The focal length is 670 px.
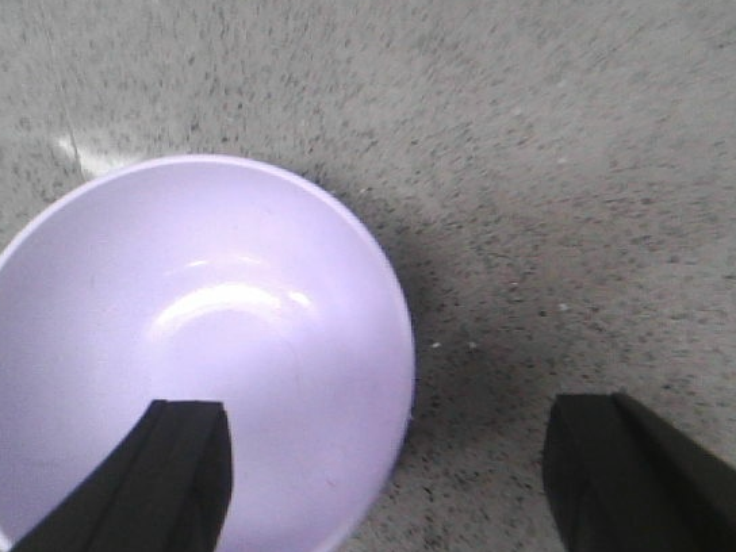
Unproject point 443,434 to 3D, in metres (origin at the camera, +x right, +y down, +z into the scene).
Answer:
(0.028, 0.060, 0.251)

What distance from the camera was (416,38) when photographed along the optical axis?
30.2 cm

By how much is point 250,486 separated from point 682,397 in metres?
0.162

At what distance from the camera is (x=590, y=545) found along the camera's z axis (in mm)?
90

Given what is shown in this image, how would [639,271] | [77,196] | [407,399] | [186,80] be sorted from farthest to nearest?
[186,80], [639,271], [77,196], [407,399]

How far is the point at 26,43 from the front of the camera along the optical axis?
303 millimetres

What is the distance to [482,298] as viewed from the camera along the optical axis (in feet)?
0.873

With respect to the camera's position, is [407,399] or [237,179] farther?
[237,179]

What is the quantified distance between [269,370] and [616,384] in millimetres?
131

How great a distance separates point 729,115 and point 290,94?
19.2 centimetres

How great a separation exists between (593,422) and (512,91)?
22.0 centimetres

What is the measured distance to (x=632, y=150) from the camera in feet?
0.935

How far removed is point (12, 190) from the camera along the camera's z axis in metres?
0.281

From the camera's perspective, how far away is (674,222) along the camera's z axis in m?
0.275

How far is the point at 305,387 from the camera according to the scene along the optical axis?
0.239m

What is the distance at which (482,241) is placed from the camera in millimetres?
273

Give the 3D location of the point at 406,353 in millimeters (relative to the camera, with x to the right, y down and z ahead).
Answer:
(12, 24, 202)

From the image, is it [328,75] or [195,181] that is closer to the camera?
[195,181]

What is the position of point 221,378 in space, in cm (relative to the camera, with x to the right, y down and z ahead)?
(-5.2, 3.6, 23.9)

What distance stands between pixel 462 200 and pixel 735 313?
0.117 m

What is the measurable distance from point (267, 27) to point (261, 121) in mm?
48

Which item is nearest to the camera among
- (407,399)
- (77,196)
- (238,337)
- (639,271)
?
(407,399)

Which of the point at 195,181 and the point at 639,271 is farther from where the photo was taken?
the point at 639,271
